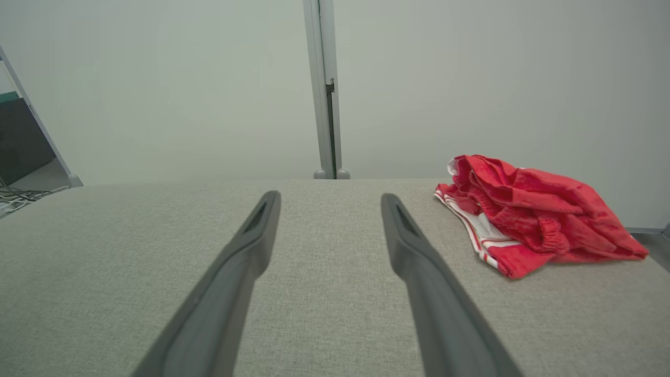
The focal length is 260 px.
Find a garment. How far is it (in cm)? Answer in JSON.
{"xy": [545, 210], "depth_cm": 25.3}
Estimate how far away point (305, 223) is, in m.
0.354
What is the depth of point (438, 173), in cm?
73.7
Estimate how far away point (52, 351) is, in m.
0.222
